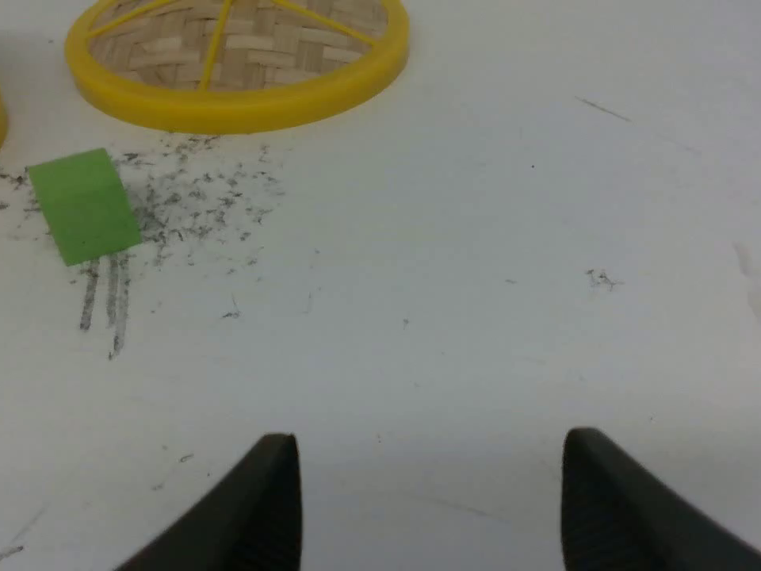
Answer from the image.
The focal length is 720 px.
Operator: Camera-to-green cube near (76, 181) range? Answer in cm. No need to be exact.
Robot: 28cm
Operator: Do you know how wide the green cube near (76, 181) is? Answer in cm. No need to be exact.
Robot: 3cm
